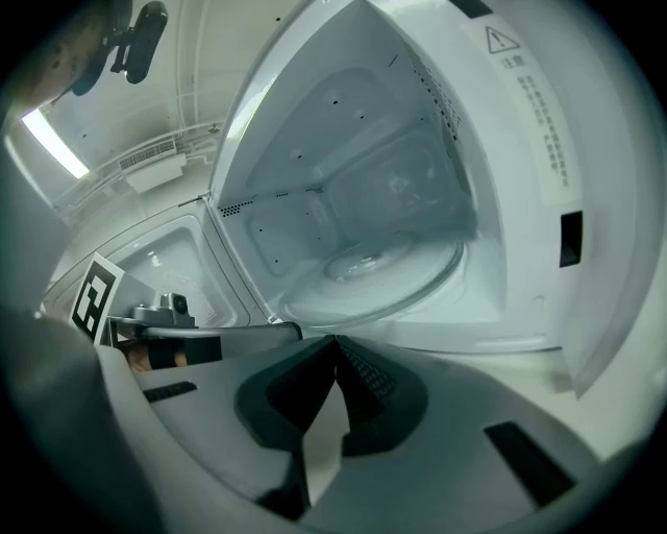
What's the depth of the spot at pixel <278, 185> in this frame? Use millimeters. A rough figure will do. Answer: 262 millimetres
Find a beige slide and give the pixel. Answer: I can't tell, because I don't see any beige slide.
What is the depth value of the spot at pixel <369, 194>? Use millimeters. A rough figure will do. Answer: 336 millimetres
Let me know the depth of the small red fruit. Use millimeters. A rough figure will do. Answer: This photo doesn't show any small red fruit.
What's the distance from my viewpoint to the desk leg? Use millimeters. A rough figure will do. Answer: I can't see the desk leg here.
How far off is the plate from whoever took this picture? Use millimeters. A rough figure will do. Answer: 209 millimetres
